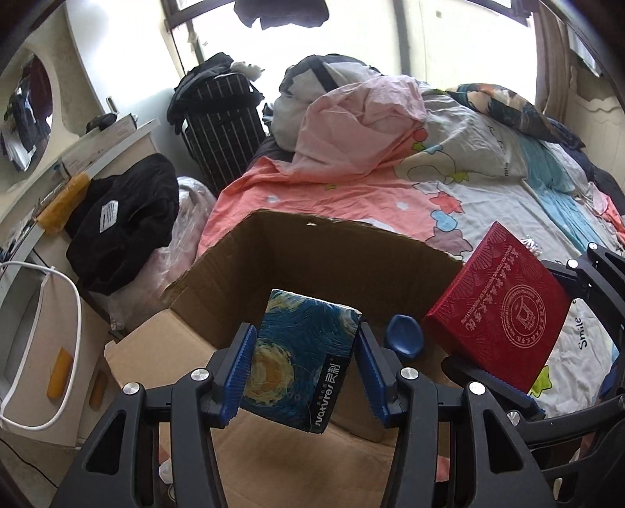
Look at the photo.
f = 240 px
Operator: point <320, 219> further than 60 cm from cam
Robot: no
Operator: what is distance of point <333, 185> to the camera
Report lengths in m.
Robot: Estimated at 0.546 m.
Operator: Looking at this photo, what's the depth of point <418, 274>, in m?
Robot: Close to 0.225 m.
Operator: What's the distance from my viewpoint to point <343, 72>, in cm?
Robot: I'd estimate 47.9 cm.
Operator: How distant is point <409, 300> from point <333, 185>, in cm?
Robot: About 37.3 cm, straight-line.
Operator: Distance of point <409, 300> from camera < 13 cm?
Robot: no
